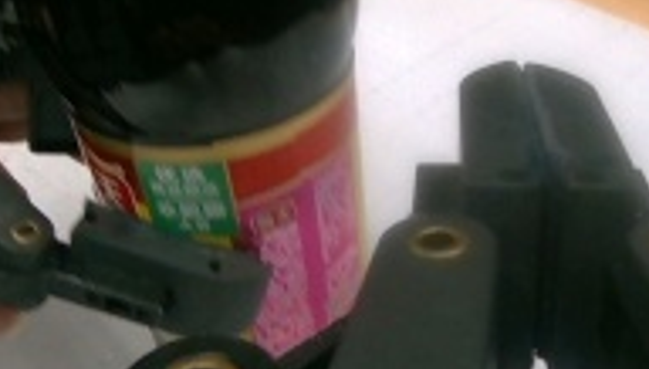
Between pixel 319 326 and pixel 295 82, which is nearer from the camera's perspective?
pixel 295 82

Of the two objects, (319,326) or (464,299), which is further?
(319,326)

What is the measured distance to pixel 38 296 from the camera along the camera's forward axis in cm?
15.4

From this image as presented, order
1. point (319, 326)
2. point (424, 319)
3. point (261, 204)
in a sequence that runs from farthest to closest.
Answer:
point (319, 326) → point (261, 204) → point (424, 319)

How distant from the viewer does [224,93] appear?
13.8 cm

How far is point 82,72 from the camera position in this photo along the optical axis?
14.1 cm

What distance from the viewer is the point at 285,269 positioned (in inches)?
6.74

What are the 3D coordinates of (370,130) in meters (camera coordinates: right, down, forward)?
(0.023, -0.026, 0.352)

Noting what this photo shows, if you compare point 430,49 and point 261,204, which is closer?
point 261,204

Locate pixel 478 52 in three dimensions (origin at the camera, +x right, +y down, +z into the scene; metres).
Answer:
(0.085, -0.073, 0.396)

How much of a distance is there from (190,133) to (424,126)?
0.724 feet

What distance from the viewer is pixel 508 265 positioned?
0.079 m

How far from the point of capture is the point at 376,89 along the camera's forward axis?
37.6cm

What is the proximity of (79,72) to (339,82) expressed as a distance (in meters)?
0.048

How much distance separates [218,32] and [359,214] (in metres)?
0.070

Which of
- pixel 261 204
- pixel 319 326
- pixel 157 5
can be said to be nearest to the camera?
pixel 157 5

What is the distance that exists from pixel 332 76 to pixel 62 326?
0.180 m

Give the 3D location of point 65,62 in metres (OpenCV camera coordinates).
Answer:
(-0.046, -0.023, 0.142)

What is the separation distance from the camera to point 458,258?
0.225 ft

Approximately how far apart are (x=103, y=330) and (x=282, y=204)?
14.8 cm

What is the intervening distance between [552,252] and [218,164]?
3.32 inches

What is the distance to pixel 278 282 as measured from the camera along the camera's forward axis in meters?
0.173

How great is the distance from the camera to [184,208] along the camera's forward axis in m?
0.156
